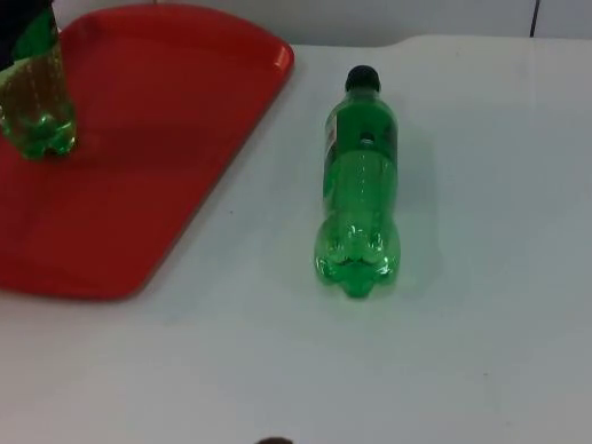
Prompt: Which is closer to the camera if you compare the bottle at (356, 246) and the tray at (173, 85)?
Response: the bottle

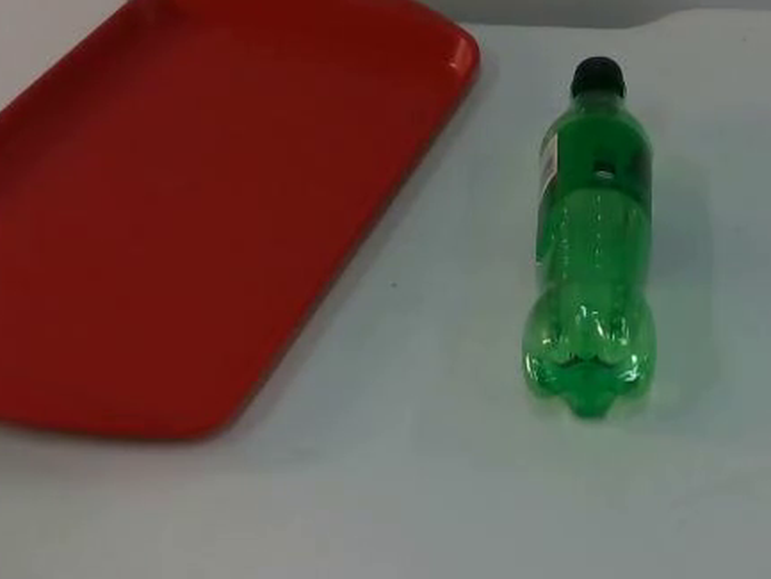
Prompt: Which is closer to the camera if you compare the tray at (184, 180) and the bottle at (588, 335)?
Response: the bottle

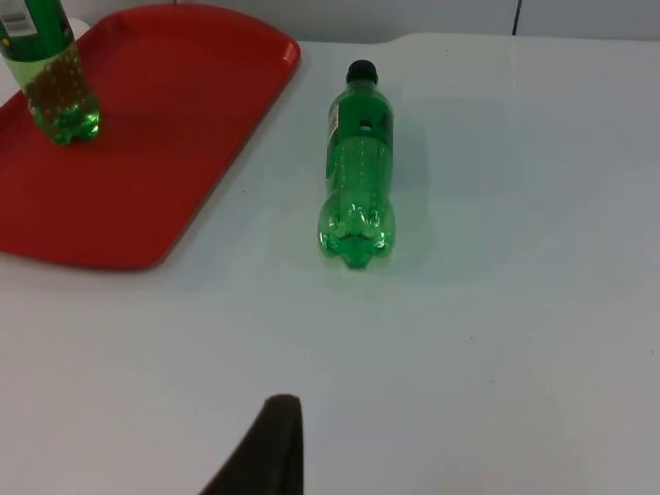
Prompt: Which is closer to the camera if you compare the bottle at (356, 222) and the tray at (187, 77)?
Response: the bottle

